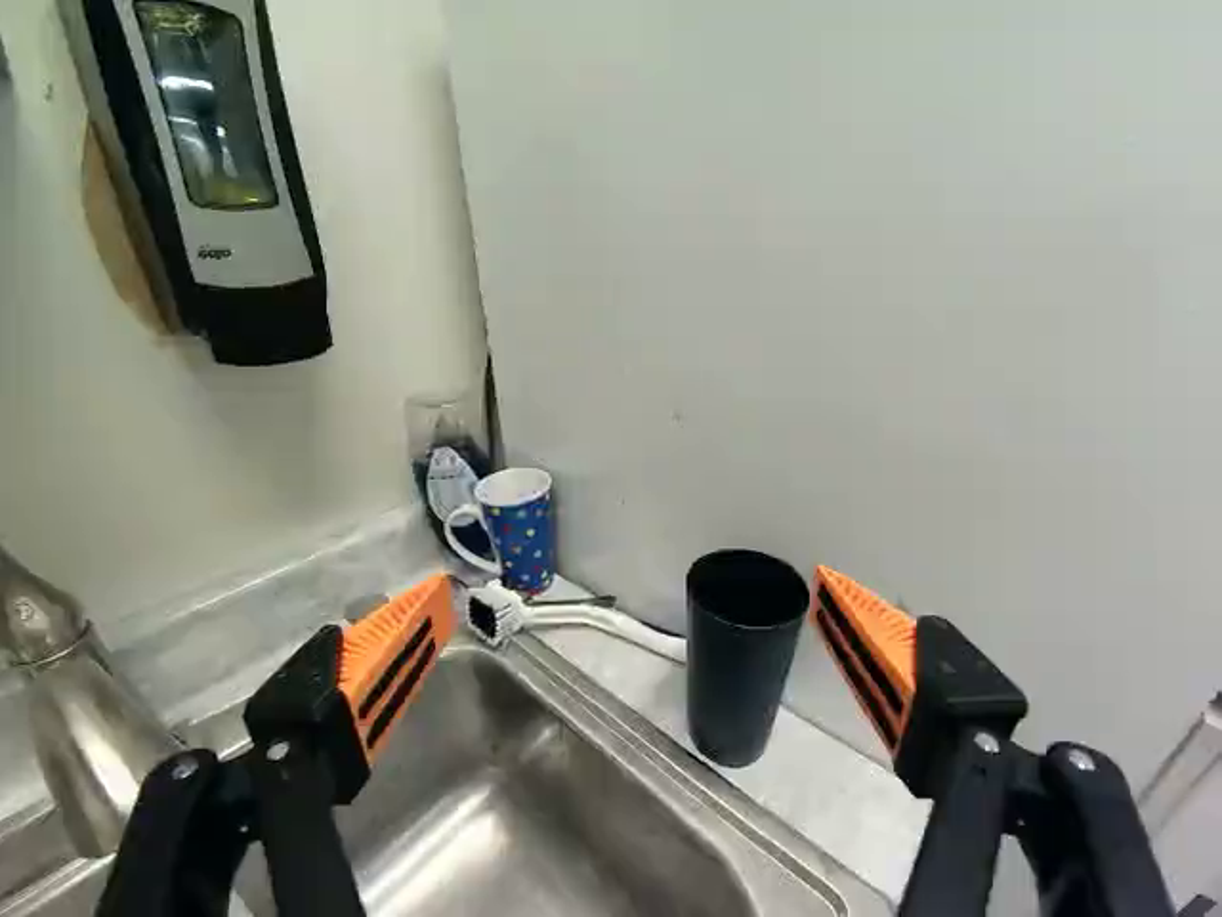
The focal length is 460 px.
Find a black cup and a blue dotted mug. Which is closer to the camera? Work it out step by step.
Black cup: pixel (739, 660), depth ≈ 32.0 cm
Blue dotted mug: pixel (522, 528), depth ≈ 52.0 cm
Compare the depths: 32.0 < 52.0
Answer: black cup
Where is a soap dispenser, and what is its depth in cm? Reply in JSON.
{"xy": [228, 172], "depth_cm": 31.7}
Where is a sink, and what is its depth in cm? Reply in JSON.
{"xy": [518, 801], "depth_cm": 52.7}
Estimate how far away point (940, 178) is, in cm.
23.9
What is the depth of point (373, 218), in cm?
47.3
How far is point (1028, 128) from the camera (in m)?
0.211
